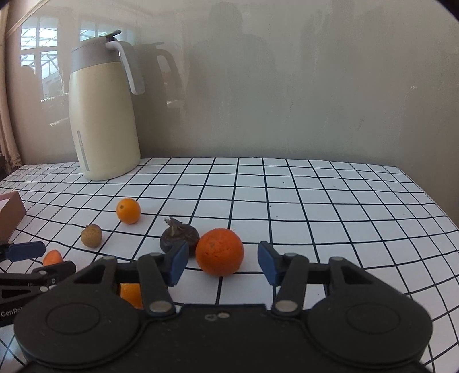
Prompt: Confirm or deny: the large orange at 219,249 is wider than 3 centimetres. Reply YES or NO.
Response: YES

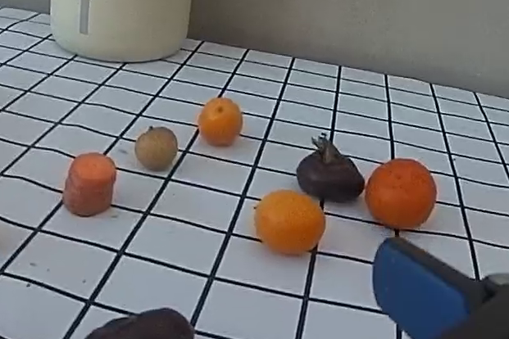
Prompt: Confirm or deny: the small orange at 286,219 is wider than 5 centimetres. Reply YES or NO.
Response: NO

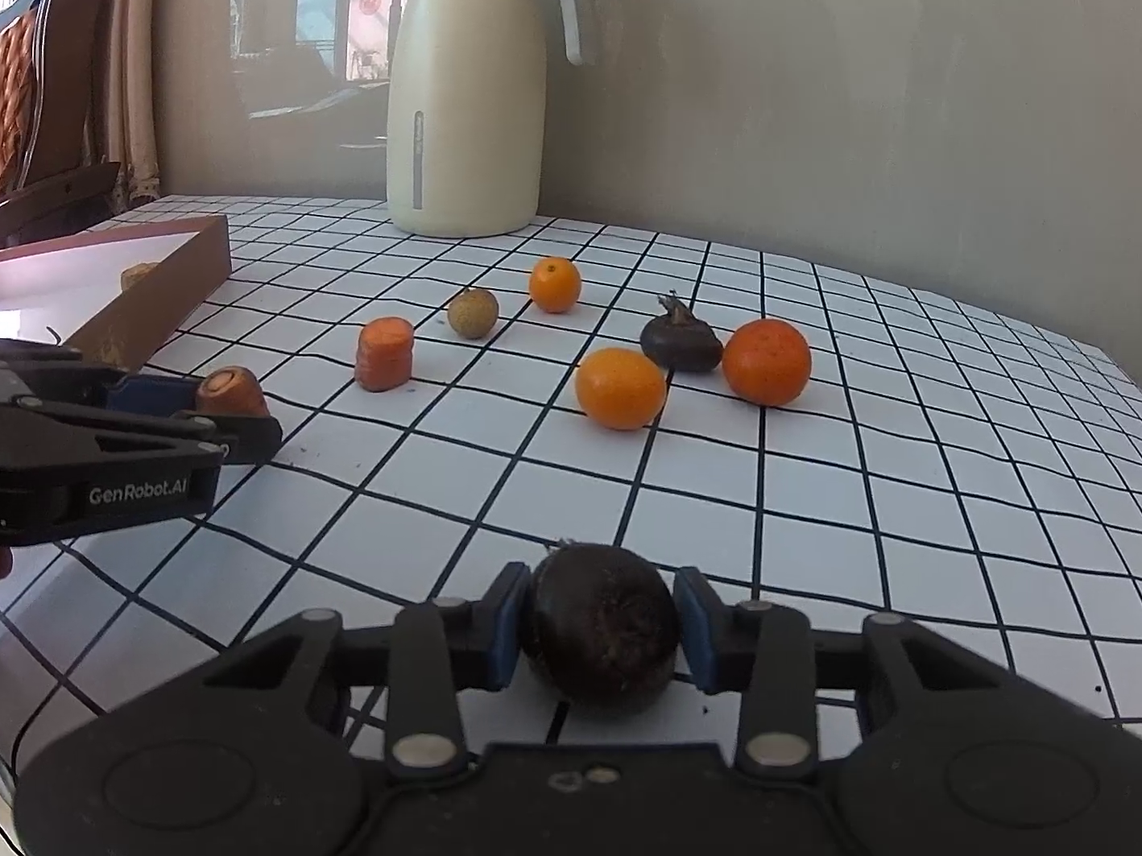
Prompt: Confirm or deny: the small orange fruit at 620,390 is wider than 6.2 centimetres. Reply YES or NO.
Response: NO

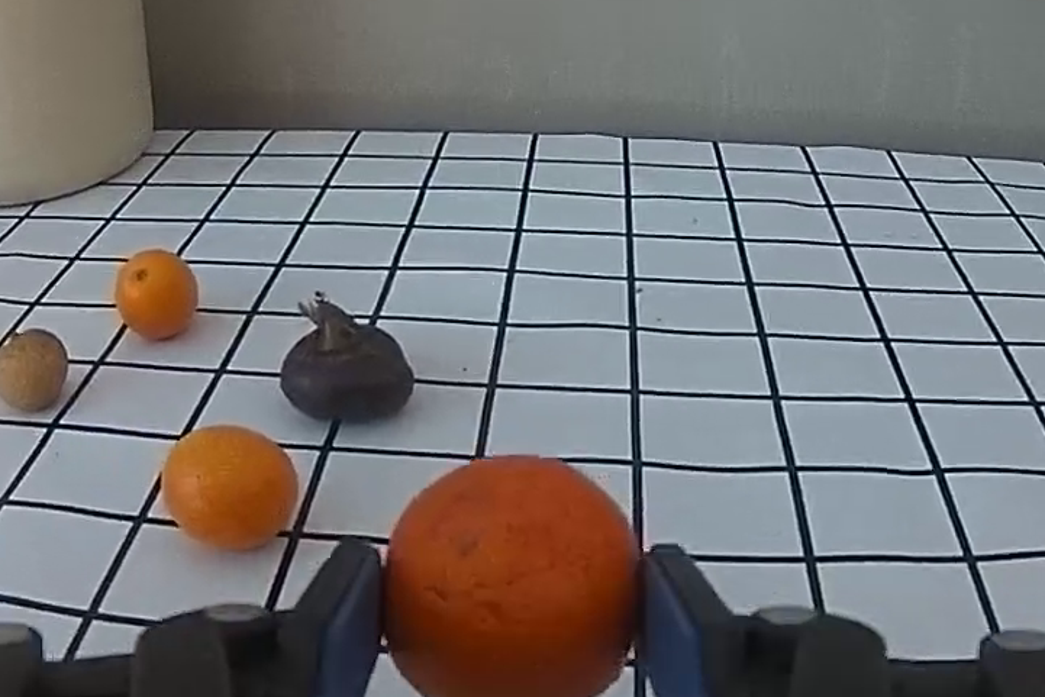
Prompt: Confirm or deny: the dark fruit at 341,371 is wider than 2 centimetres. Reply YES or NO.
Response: YES

